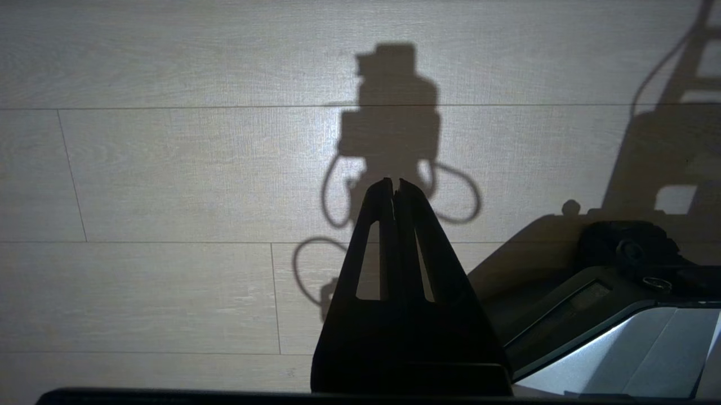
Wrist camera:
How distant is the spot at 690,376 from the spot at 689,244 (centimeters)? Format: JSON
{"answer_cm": 31.7}
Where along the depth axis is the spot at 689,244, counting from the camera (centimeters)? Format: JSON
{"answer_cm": 53.9}
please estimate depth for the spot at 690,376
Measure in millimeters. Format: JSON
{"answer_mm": 312}
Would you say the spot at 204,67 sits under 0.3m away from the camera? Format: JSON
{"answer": false}
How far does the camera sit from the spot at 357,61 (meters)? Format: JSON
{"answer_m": 0.482}
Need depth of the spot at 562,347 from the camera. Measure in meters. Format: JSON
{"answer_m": 0.321}
